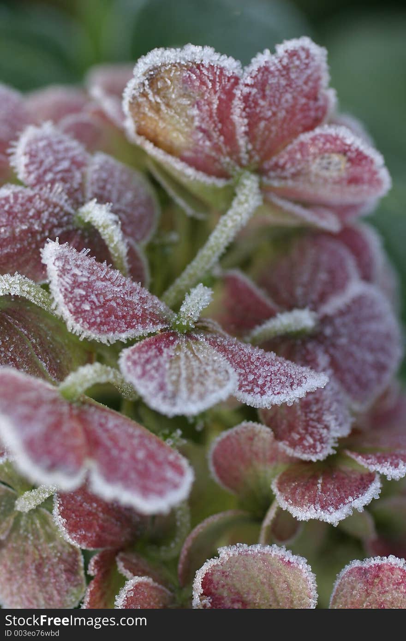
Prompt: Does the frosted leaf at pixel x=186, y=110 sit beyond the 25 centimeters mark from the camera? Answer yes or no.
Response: no

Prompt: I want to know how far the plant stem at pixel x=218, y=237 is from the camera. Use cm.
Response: 12.7 centimeters

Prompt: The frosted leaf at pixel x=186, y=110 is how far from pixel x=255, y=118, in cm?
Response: 0.9 centimeters

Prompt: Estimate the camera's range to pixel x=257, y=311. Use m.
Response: 0.136 meters

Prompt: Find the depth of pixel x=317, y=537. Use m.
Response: 0.136 meters

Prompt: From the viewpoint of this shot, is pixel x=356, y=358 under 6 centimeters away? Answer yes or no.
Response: no

